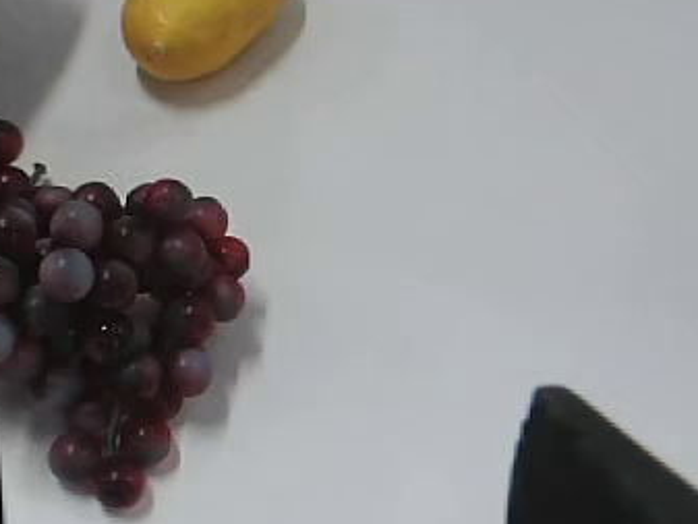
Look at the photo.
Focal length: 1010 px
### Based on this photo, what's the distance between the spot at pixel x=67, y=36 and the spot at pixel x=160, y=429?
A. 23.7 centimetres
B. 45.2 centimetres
A.

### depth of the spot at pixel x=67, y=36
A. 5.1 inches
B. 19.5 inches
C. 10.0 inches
B.

